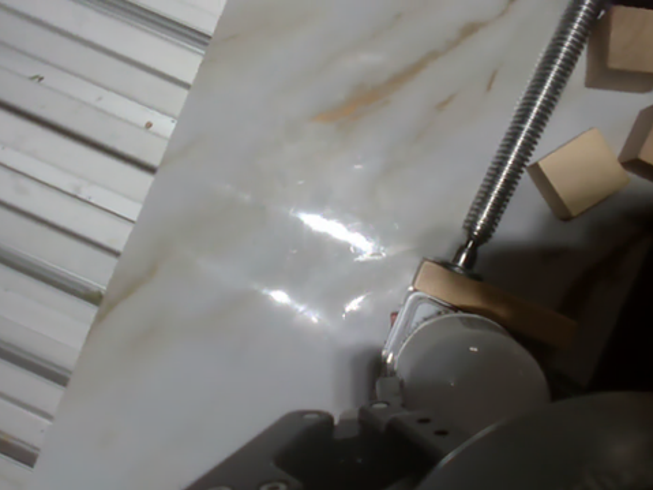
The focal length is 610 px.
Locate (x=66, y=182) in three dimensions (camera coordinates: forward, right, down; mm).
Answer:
(326, -133, -32)

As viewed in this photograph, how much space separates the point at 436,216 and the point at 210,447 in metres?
0.16

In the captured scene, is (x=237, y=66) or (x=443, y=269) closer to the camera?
(x=443, y=269)

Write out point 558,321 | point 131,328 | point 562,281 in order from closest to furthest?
point 558,321
point 562,281
point 131,328

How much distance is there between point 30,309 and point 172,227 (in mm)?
85

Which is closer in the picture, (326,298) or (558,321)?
(558,321)

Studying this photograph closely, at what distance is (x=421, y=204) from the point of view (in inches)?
11.99

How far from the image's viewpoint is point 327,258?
1.016 feet

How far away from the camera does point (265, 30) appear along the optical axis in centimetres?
31.3

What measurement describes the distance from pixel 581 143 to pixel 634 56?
44 millimetres

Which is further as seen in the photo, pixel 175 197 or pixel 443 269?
pixel 175 197

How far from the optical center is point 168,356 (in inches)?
12.53

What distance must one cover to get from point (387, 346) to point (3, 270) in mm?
202

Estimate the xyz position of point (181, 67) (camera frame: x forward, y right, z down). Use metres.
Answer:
(0.319, -0.073, -0.090)

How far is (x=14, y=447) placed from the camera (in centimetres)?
32.8

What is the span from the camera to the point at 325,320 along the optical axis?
0.31 metres

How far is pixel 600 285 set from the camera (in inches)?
11.67

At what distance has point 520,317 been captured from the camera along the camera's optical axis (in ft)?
0.91

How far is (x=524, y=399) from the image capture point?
0.19 meters

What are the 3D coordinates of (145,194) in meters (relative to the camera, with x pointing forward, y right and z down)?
(0.321, -0.092, -0.026)

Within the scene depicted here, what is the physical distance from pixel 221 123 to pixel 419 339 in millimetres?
163

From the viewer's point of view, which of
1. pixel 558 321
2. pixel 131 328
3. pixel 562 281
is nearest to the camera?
pixel 558 321

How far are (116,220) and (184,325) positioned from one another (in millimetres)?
64
